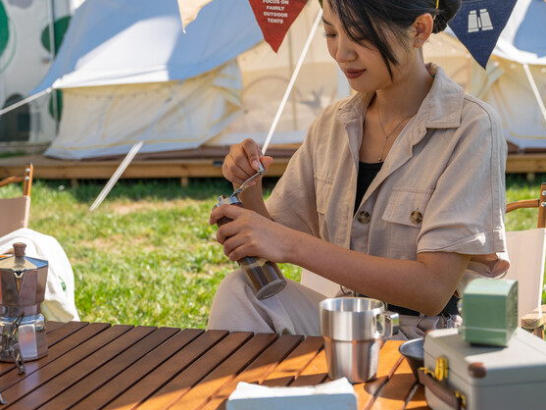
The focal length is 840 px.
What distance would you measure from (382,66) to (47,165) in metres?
6.50

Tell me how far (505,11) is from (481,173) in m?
2.52

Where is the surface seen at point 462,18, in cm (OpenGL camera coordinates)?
(93, 92, -422)

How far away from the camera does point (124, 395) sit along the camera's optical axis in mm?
1481

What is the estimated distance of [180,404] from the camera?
4.68 feet

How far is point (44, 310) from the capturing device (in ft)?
10.2

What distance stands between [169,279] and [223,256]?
63 centimetres

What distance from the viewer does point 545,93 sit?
7.71 metres

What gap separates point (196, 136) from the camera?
8037mm

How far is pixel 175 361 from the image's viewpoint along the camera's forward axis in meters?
1.66

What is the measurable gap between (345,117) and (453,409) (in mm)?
1070

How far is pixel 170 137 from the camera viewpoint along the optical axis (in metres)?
8.05

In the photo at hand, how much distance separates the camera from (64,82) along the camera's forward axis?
771 centimetres

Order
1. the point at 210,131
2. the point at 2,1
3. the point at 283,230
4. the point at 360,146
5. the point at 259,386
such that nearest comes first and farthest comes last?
1. the point at 259,386
2. the point at 283,230
3. the point at 360,146
4. the point at 210,131
5. the point at 2,1

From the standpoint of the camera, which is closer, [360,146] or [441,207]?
[441,207]

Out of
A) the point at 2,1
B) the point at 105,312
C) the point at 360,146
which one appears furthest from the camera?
the point at 2,1

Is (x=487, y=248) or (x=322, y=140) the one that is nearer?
(x=487, y=248)

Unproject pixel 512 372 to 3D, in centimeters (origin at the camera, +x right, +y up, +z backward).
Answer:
(34, -24, -122)

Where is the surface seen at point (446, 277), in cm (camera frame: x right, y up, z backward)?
(37, -15, -182)

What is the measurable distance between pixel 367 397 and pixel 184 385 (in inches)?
12.9

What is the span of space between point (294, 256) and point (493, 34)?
2.80 meters

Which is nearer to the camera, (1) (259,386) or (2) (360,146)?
(1) (259,386)

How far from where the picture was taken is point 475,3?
4.22m
